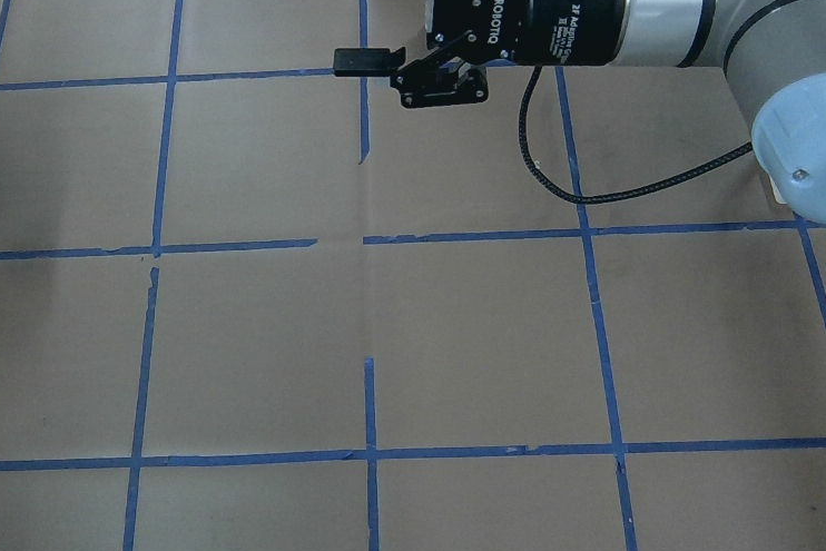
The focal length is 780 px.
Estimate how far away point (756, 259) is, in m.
0.847
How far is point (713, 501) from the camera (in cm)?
74.7
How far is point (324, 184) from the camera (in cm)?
91.5
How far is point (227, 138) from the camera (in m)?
0.950
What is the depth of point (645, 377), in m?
0.803
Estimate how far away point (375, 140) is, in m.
0.941
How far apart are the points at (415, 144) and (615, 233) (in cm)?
25.3
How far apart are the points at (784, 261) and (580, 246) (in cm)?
21.6
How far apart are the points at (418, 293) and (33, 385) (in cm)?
42.5
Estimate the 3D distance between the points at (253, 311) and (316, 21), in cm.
40.6
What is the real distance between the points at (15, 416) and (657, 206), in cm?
74.1
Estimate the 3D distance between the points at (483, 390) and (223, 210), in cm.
36.0
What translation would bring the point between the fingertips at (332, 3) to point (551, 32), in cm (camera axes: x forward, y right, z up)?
-3.4, 12.8, -2.8
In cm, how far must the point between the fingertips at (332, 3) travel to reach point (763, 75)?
24.8
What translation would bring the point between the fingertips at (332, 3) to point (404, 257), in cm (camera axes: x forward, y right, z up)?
38.6, 7.2, -16.1
